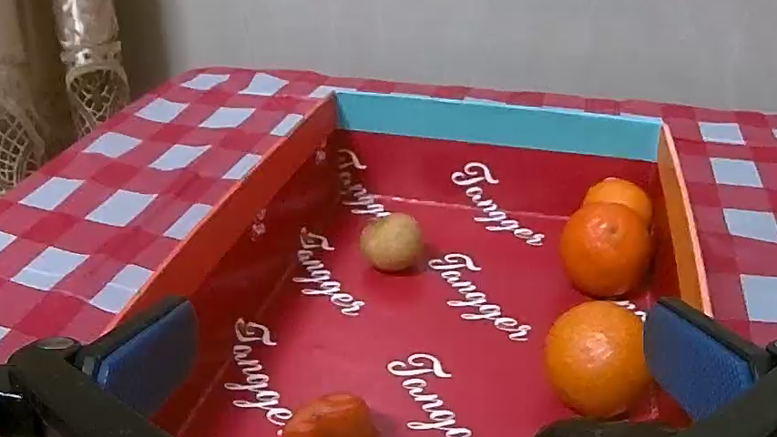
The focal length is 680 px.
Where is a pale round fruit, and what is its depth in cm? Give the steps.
Location: (390, 242)
Edge pixels: (363, 254), (421, 235)
Span in pixels = √((421 − 363)² + (254 − 235)²) = 61 px
Real span ≈ 2.6 cm
Distance from the camera = focal length × real span ÷ span in pixels = 680 × 2.6 ÷ 61 = 29.0 cm
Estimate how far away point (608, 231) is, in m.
0.265
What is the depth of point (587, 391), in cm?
20.4
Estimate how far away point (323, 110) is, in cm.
32.8
